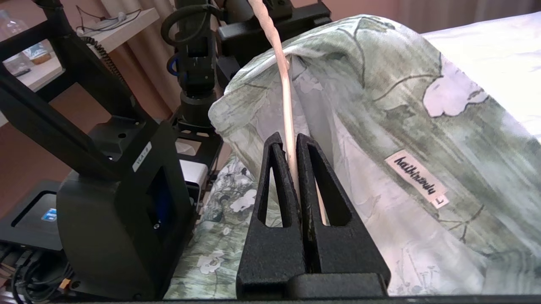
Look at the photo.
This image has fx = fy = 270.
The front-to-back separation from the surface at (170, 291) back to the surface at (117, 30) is 0.743 meters.
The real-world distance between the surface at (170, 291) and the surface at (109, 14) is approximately 1.419 meters.
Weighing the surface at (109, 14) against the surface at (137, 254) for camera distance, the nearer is the surface at (137, 254).
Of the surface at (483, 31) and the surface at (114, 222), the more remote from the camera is the surface at (483, 31).
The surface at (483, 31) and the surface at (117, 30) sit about 1.275 meters from each other.
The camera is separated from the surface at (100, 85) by 0.293 meters.
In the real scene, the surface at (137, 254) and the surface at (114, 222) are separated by 0.068 meters, point to point.
